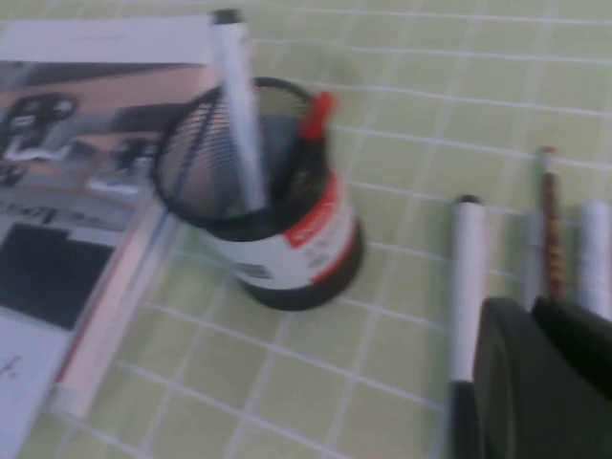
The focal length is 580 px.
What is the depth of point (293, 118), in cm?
28.4
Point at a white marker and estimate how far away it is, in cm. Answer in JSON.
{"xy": [230, 35], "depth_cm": 27.1}
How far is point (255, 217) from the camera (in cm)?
25.7
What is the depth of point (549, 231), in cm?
31.1
